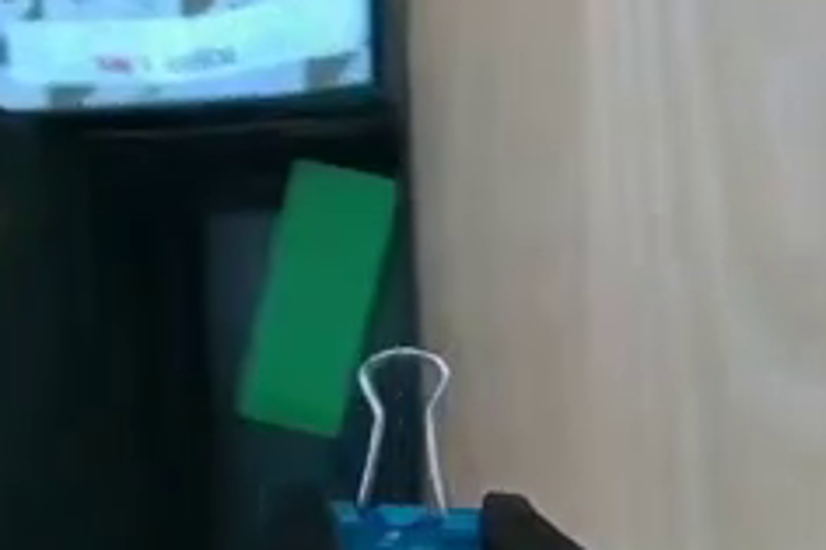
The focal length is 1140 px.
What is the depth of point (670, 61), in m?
0.21
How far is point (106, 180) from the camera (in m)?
0.19
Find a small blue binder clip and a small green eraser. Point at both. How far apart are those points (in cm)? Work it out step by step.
Small blue binder clip: pixel (411, 541), depth: about 10.0 cm
Small green eraser: pixel (334, 222), depth: about 20.3 cm
Gap in the image plane: about 3.9 cm
Depth gap = 20.3 - 10.0 = 10.3 cm
Total distance = sqrt(gap in the image plane^2 + depth gap^2) = sqrt(3.9^2 + 10.3^2) = 11.0 cm
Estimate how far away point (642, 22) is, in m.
0.21
